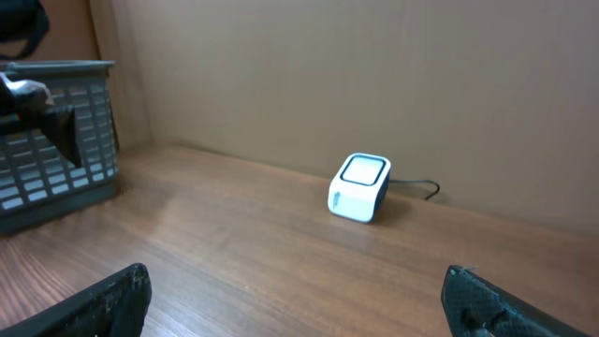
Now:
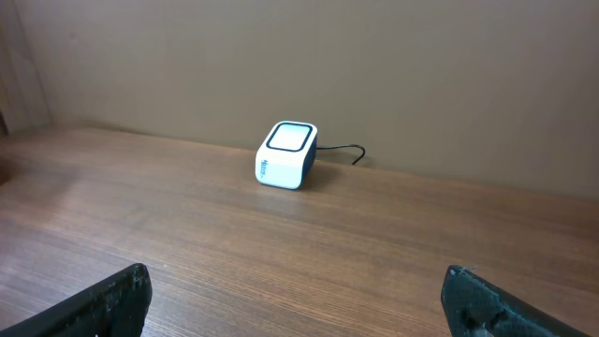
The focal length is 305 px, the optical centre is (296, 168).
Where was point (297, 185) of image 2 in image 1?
[368, 219]
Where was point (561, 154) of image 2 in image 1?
out of view
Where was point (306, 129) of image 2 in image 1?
[379, 163]
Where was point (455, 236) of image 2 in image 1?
[542, 293]
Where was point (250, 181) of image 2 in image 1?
[323, 210]
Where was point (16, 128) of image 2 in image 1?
[125, 145]
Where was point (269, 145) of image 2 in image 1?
[342, 177]
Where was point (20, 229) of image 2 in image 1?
[132, 238]
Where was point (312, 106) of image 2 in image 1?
[385, 139]
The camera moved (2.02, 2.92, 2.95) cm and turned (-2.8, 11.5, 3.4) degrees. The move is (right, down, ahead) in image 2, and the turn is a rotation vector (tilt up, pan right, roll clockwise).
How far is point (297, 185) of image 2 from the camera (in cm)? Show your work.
Match in image 1: (368, 219)
Lens distortion: small
Corrected for the turn = (368, 219) rotated by (2.8, -11.5, -3.4) degrees = (308, 200)
Shift in y = 200 - 185 = 15 px
Pixels from centre = 200 - 168 = 32 px
Depth = (focal length × move down - pixels from centre × move ahead) / shift = (305 × 2.92 - 32 × 2.95) / 15 = (890.6 - 94.4) / 15 = 796.2 / 15 = 53.1 cm
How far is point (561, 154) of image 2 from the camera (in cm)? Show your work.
Match in image 1: out of view, so can't triangulate
Estimated depth ≈ 51.4 cm
